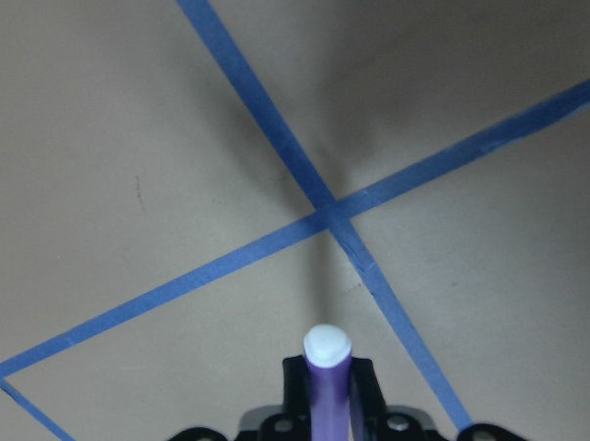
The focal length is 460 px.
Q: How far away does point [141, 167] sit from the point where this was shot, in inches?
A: Depth: 7.8 inches.
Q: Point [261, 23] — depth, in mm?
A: The depth is 163 millimetres.
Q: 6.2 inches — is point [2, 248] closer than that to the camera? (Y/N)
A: N
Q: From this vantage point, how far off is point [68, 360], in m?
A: 0.264 metres, roughly.
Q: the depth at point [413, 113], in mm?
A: Looks like 173 millimetres.
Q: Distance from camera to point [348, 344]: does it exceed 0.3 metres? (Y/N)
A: N
